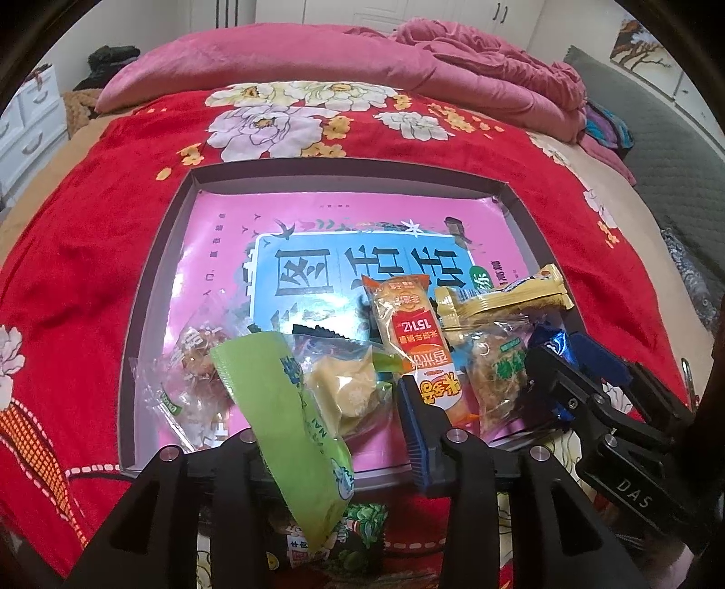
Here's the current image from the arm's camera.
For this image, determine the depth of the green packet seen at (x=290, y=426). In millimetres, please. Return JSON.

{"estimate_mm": 78}

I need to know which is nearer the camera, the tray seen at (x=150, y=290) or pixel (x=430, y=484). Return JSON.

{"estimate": "pixel (x=430, y=484)"}

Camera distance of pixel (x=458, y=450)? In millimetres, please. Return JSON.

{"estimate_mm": 71}

